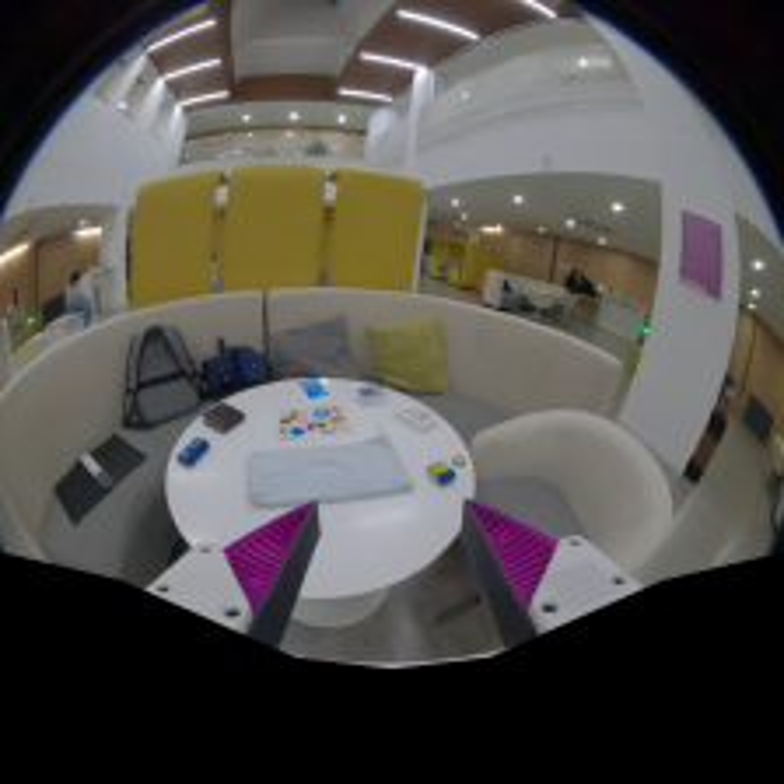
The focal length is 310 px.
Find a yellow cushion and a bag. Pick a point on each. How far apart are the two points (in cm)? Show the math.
Yellow cushion: pixel (411, 355), depth ≈ 163.1 cm
Bag: pixel (162, 372), depth ≈ 114.3 cm
Offset across the image ≈ 119.2 cm
Depth offset = 163.1 - 114.3 = 48.8 cm
Straight-line distance = √(offset across the image² + depth offset²) = √(119.2² + 48.8²) = 128.8 cm
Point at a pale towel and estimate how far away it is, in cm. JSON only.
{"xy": [337, 463], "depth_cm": 71.6}
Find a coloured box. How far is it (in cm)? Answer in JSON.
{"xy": [313, 386], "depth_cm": 106.9}
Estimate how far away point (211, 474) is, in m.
0.629
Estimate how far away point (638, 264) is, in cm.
600.1
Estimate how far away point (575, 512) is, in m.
0.885
